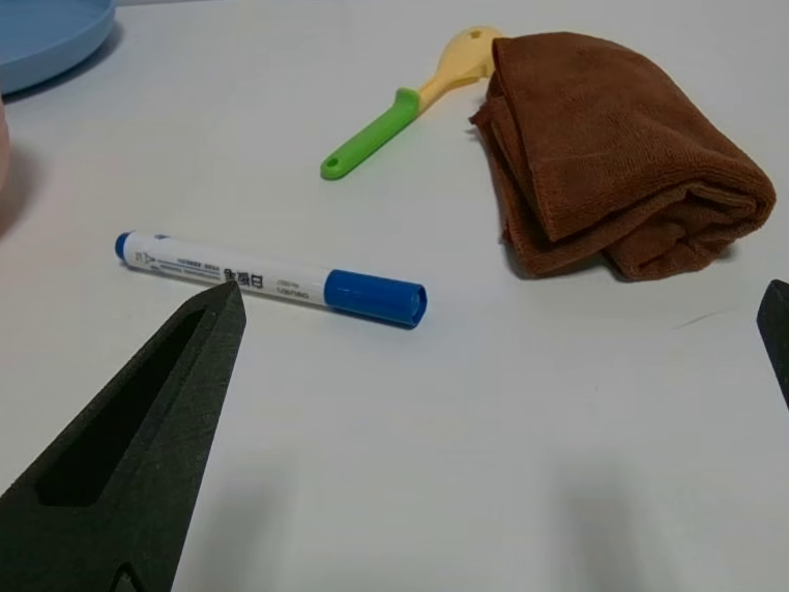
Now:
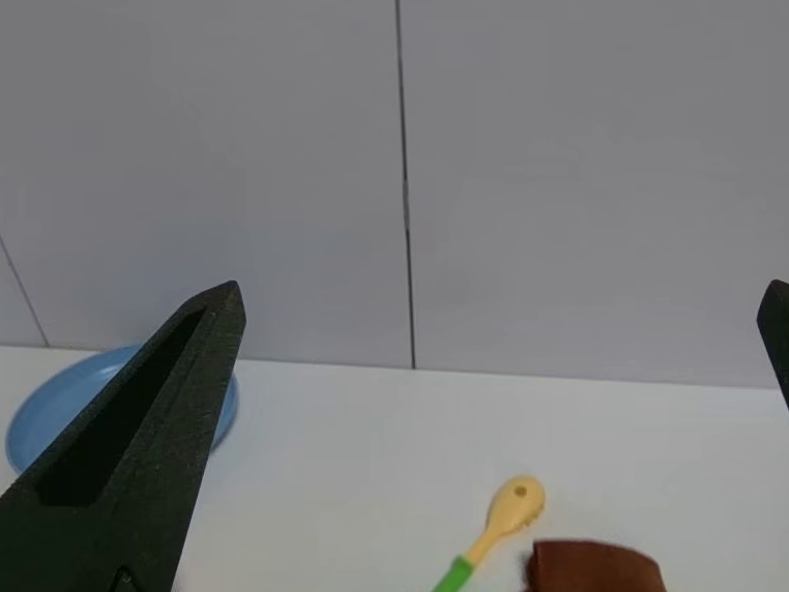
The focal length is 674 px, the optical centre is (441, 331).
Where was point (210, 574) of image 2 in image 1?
[89, 160]
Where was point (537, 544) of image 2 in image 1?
[499, 44]
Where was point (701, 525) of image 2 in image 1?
[701, 54]
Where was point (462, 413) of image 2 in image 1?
[399, 14]
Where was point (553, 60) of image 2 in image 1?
out of view
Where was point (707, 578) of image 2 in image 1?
[715, 89]
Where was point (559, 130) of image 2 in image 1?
out of view
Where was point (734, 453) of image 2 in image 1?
[734, 4]
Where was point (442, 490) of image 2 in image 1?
[379, 66]
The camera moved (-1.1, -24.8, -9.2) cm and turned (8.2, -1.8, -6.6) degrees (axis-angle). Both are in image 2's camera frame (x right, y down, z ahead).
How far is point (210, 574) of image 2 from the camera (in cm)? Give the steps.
Same point in image 1: (89, 160)
Lens distortion: small
Corrected for the turn = (89, 160) rotated by (-8.2, 1.8, 6.6) degrees = (141, 225)
Shift in y = 225 − 574 = -349 px
Pixels from centre = 225 − 331 = -106 px
Depth = (focal length × move down − pixels from centre × move ahead) / shift = (674 × (-24.8) − (-106) × (-9.2)) / (-349) = (-16715.2 − 975.2) / (-349) = -17690.4 / (-349) = 50.7 cm
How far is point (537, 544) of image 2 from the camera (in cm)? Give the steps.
Same point in image 1: (499, 44)
Lens distortion: small
Corrected for the turn = (499, 44) rotated by (-8.2, 1.8, 6.6) degrees = (543, 160)
Shift in y = 160 − 544 = -384 px
Pixels from centre = 160 − 331 = -171 px
Depth = (focal length × move down − pixels from centre × move ahead) / shift = (674 × (-24.8) − (-171) × (-9.2)) / (-384) = (-16715.2 − 1573.2) / (-384) = -18288.4 / (-384) = 47.6 cm
